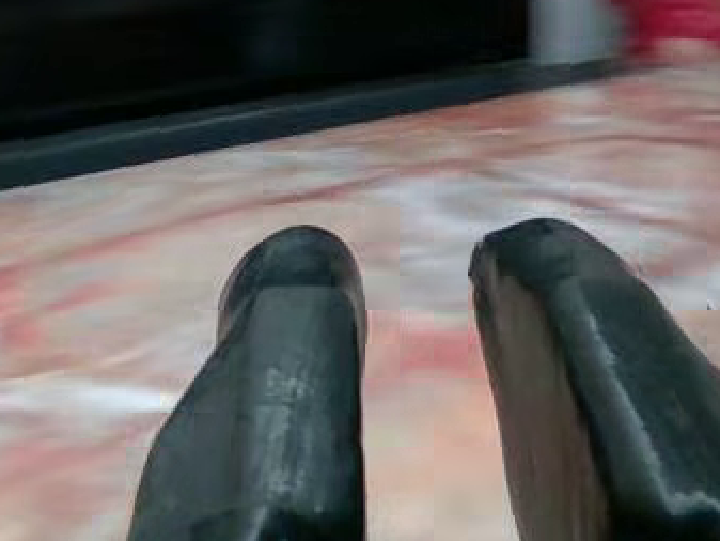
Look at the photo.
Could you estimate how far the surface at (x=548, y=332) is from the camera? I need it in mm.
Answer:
approximately 74 millimetres
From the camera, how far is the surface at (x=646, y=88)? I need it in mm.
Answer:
approximately 870 millimetres
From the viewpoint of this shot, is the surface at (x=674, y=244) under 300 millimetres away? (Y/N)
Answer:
N
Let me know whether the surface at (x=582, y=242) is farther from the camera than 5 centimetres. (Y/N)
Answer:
Y
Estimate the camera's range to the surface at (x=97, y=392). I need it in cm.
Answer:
approximately 38.7 centimetres
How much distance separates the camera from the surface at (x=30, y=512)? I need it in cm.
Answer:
approximately 31.1 centimetres
